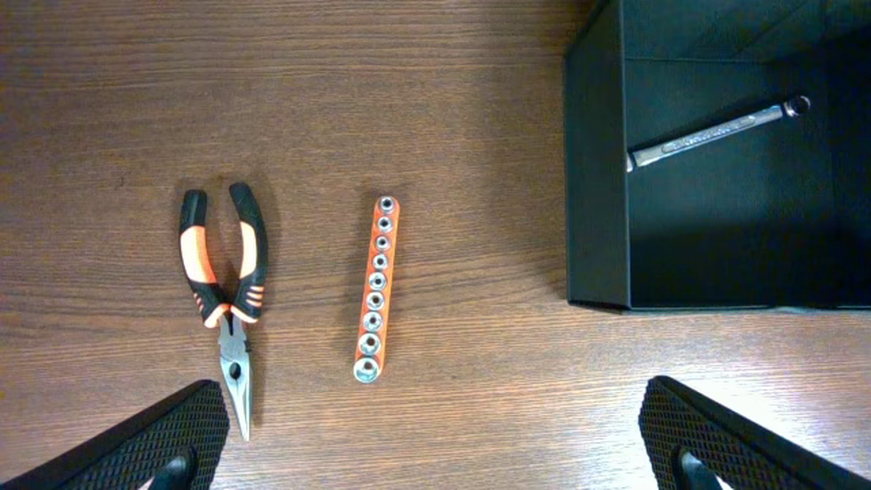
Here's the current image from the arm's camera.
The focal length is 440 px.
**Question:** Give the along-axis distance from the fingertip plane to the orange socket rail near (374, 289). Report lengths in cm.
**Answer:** 17.1 centimeters.

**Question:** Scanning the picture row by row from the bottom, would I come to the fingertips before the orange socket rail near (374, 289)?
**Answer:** Yes.

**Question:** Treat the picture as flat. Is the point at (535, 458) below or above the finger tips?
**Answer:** Below.

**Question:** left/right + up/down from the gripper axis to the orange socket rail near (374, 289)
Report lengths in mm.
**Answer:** Left: 39 millimeters, down: 77 millimeters.

